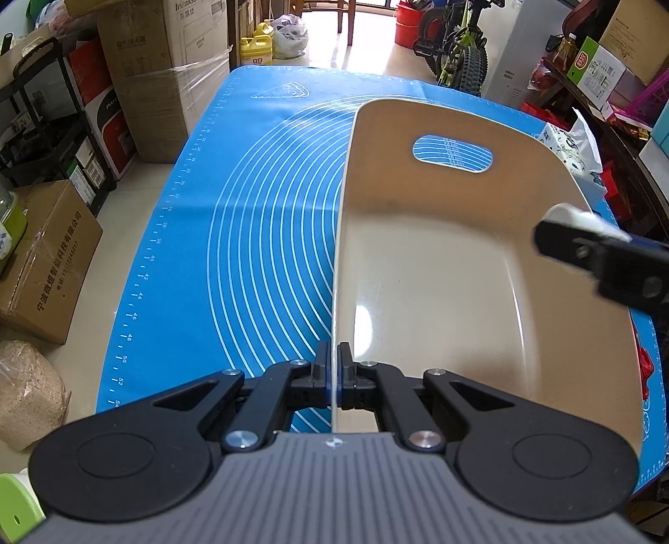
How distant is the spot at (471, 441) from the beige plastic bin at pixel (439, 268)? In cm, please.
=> ~24.4 centimetres
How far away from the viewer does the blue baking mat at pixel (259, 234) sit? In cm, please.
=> ~28.6 centimetres
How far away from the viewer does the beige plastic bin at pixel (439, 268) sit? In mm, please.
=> ~285 millimetres
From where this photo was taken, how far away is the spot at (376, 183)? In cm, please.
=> ~28.7 centimetres
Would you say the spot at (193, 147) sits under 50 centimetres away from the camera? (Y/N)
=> Y
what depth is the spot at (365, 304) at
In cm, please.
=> ~25.9 centimetres
